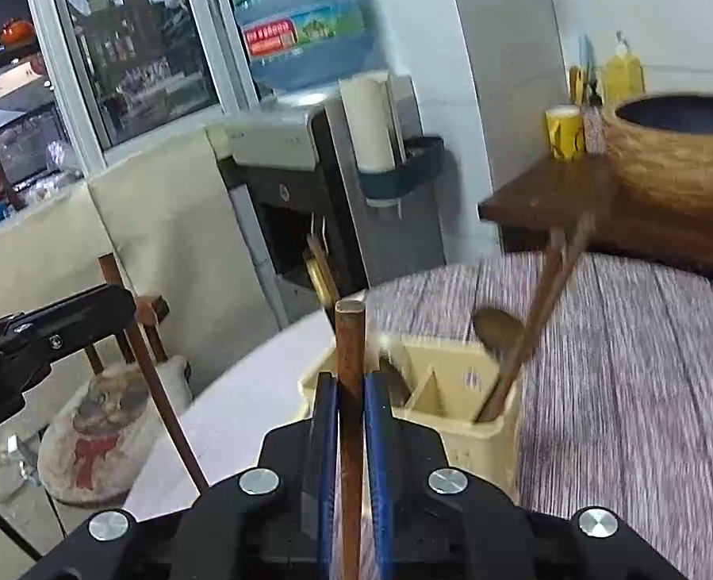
### the depth at the spot at pixel (308, 469)? Use a full sentence.
In camera coordinates, the spot at pixel (308, 469) has a depth of 0.083 meters.

### the depth at the spot at pixel (93, 451)? Use a full sentence.
In camera coordinates, the spot at pixel (93, 451) has a depth of 0.688 meters.

### the depth at the spot at pixel (563, 500)? Use a full sentence.
In camera coordinates, the spot at pixel (563, 500) has a depth of 0.352 meters.

### the depth at the spot at pixel (238, 126)? Use a full sentence.
In camera coordinates, the spot at pixel (238, 126) has a depth of 0.979 meters.

### the depth at the spot at pixel (668, 44)? Use a full sentence.
In camera coordinates, the spot at pixel (668, 44) has a depth of 0.815 meters.

### the depth at the spot at pixel (620, 300)? Use a full sentence.
In camera coordinates, the spot at pixel (620, 300) has a depth of 0.544 meters.

### How far are the spot at pixel (93, 451) and the spot at pixel (668, 44) from each other? Use a full sentence.
The straight-line distance between the spot at pixel (93, 451) and the spot at pixel (668, 44) is 1.389 meters.

